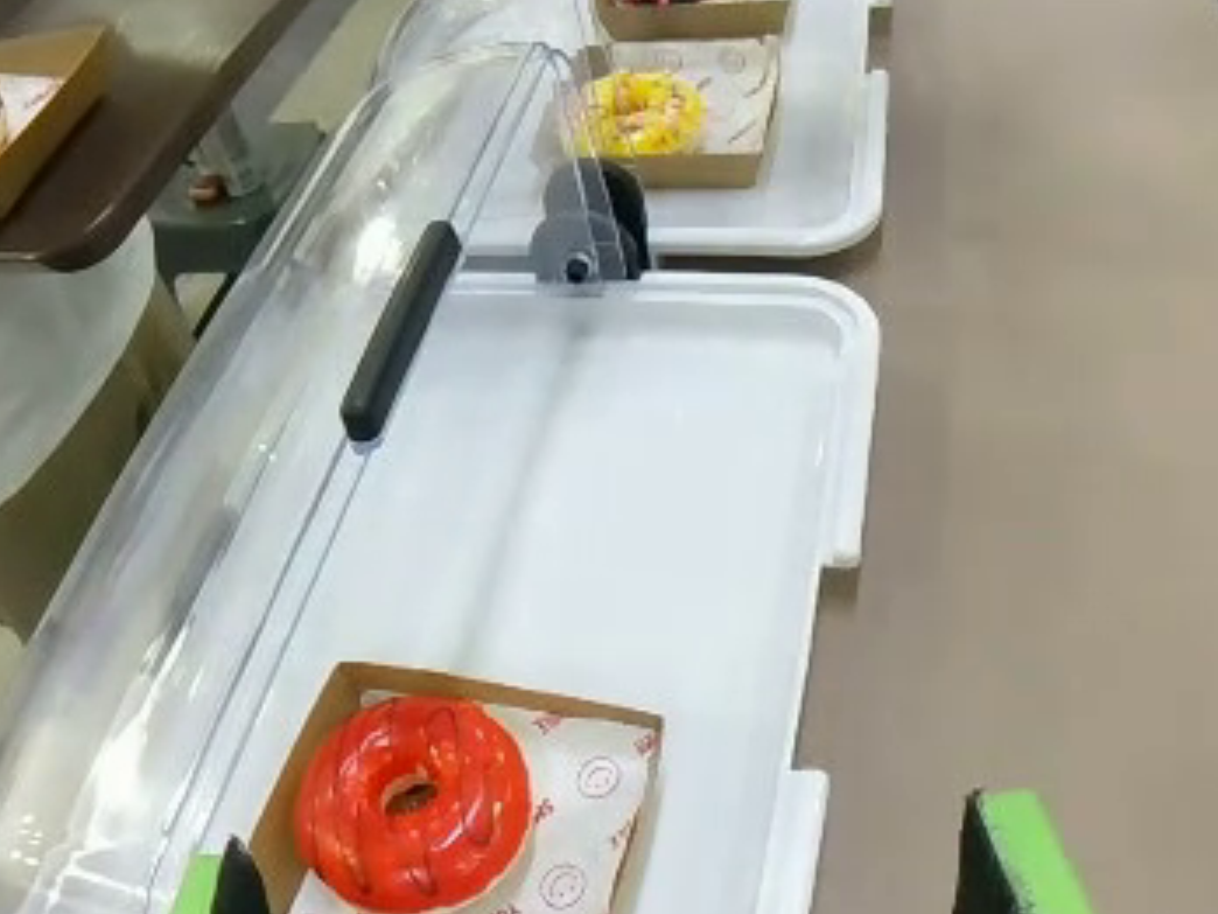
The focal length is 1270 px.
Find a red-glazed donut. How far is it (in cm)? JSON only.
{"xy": [414, 814], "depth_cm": 47.0}
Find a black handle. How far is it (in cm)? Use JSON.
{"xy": [407, 316], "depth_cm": 40.2}
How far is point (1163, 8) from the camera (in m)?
0.79
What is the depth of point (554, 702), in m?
0.49
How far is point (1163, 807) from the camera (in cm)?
43.7
